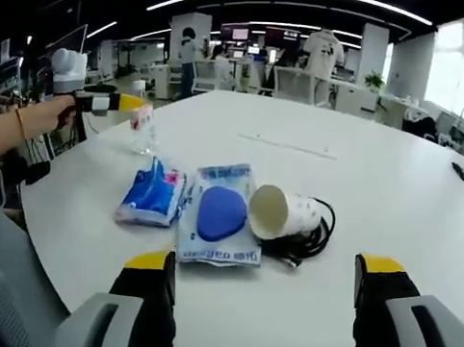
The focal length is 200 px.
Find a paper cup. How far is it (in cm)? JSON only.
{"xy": [279, 214], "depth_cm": 22.9}
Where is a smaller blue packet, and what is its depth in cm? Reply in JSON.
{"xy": [151, 203], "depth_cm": 28.1}
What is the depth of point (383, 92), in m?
2.912
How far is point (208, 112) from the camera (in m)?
0.758
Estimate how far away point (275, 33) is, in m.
2.899
